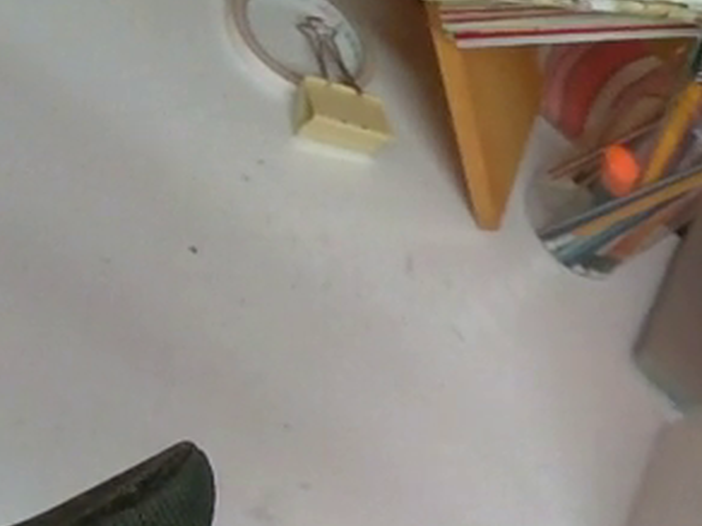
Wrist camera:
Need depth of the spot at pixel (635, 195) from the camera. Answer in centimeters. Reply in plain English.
The estimated depth of the spot at pixel (635, 195) from the camera is 57.2 centimeters.

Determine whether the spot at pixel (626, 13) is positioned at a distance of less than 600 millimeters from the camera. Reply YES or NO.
YES

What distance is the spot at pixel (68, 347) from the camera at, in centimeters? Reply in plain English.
In this image, the depth of the spot at pixel (68, 347) is roughly 41.4 centimeters.

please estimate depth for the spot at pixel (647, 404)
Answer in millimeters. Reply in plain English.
The distance between the lens and the spot at pixel (647, 404) is 583 millimeters.

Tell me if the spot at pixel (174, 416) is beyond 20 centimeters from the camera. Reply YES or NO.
YES

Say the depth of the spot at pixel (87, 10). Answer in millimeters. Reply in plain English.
The depth of the spot at pixel (87, 10) is 518 millimeters.

